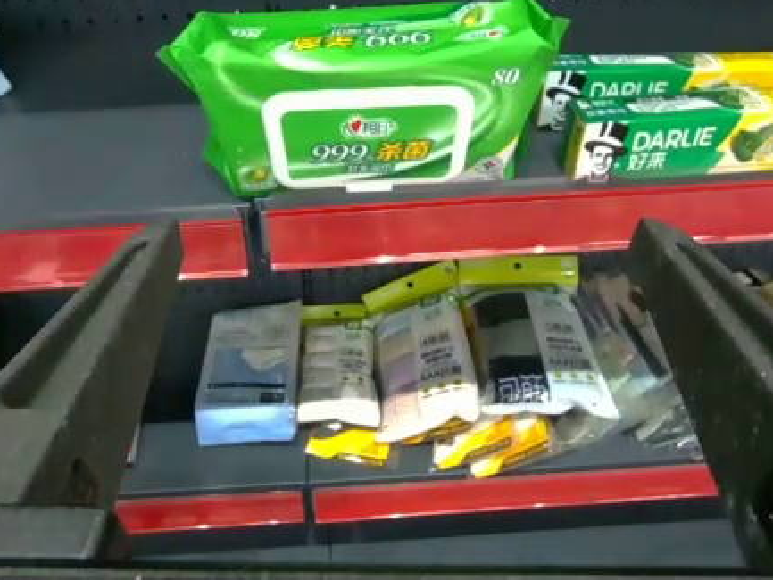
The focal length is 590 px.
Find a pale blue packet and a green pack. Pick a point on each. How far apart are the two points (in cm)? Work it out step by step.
Pale blue packet: at (247, 384), depth ≈ 72.4 cm
Green pack: at (374, 97), depth ≈ 31.2 cm
Difference across the image ≈ 27.9 cm
Depth difference = 72.4 - 31.2 = 41.2 cm
Total distance = sqrt(difference across the image^2 + depth difference^2) = sqrt(27.9^2 + 41.2^2) = 49.8 cm
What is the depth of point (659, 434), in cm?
65.2
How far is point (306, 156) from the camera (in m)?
0.342
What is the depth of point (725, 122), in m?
0.357
